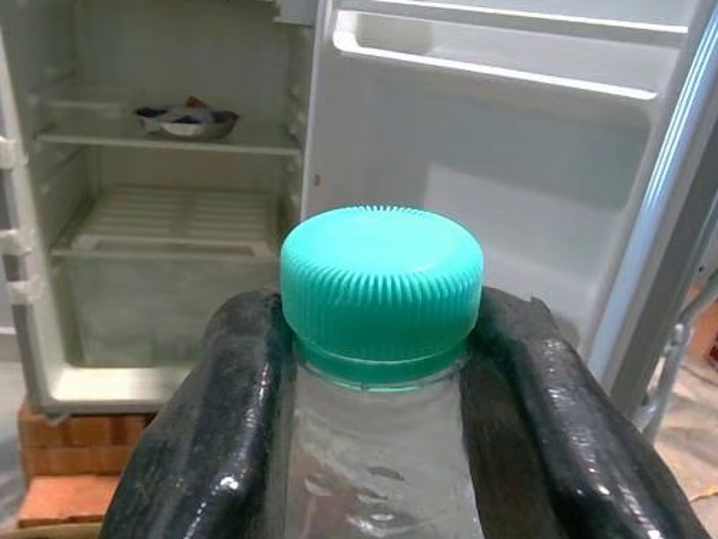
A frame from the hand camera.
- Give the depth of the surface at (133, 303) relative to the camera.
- approx. 94.2 cm
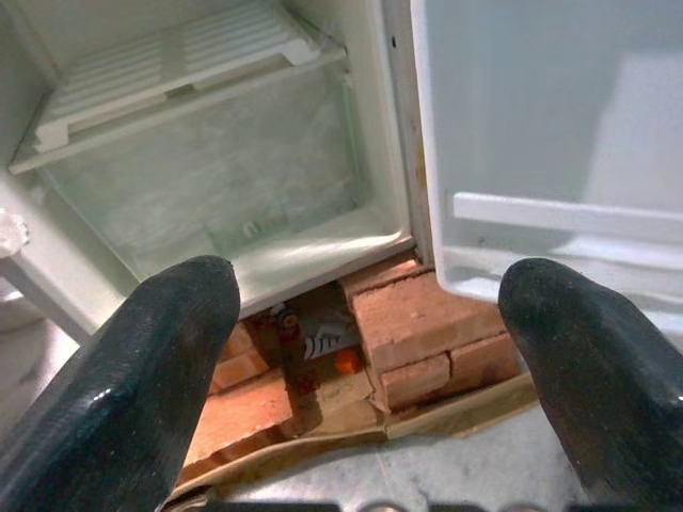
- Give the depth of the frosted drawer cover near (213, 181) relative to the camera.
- approx. 54.5 cm
